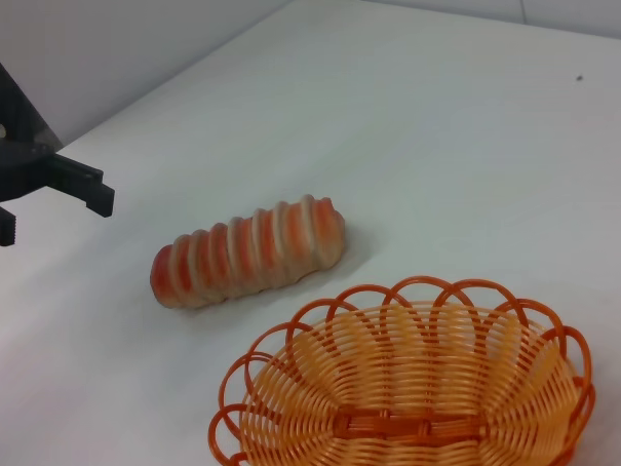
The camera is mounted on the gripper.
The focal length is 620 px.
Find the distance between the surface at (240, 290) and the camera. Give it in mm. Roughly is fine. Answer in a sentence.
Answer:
The surface at (240, 290) appears at a camera distance of 437 millimeters.
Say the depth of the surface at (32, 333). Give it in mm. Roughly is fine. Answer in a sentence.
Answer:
The surface at (32, 333) has a depth from the camera of 523 millimeters.
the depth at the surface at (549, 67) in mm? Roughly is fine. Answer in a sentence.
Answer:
In camera coordinates, the surface at (549, 67) has a depth of 501 millimeters.
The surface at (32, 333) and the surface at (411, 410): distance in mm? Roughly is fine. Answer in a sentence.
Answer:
The distance from the surface at (32, 333) to the surface at (411, 410) is 353 millimeters.
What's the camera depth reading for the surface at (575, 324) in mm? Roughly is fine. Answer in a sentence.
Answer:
From where the picture was taken, the surface at (575, 324) is about 319 millimeters away.
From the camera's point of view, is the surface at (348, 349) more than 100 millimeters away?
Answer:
yes
